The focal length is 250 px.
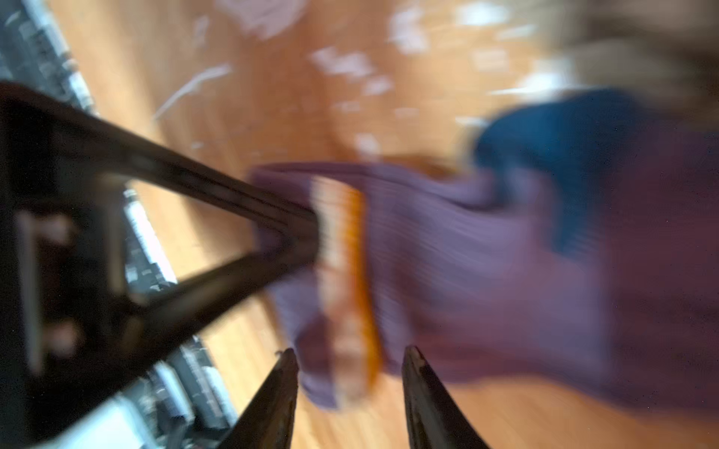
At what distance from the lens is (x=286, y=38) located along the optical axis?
97mm

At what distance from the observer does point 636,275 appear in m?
0.082

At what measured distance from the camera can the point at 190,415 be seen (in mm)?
198

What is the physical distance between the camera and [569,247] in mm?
85

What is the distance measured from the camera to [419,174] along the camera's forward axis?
3.75 inches

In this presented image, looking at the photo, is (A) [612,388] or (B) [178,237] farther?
(B) [178,237]

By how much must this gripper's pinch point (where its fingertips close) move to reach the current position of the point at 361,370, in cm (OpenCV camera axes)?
(0.5, 0.9, 1.0)

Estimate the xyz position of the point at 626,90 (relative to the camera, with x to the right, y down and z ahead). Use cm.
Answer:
(7.9, -3.4, 7.2)

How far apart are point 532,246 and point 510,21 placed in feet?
0.223

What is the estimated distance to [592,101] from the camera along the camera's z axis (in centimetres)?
7.5

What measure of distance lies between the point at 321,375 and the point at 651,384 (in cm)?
12.0

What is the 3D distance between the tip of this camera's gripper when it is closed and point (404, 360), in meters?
0.022

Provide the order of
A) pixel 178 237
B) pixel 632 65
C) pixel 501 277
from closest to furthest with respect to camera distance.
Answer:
pixel 632 65
pixel 501 277
pixel 178 237

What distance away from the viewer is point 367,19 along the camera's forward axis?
0.288 ft

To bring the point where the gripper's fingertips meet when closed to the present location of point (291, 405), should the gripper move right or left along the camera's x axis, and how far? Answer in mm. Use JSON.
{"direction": "left", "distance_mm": 19}

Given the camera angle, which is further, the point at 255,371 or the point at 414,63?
the point at 255,371

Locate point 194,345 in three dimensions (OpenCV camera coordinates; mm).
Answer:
(-109, 83, 173)

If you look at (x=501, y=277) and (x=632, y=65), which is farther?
(x=501, y=277)

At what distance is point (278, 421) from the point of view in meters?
0.070

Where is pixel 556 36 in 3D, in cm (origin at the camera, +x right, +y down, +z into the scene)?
(5.9, -4.9, 7.2)

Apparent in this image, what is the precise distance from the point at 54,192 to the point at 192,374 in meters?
0.190

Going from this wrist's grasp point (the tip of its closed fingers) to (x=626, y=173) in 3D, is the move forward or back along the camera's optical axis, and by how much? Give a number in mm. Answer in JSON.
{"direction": "back", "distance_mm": 19}

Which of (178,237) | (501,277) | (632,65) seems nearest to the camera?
(632,65)

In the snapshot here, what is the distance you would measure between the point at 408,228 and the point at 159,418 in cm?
24.6

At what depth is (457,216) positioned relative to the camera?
92 mm

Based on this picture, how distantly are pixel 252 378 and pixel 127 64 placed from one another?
0.572ft

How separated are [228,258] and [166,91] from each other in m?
0.081
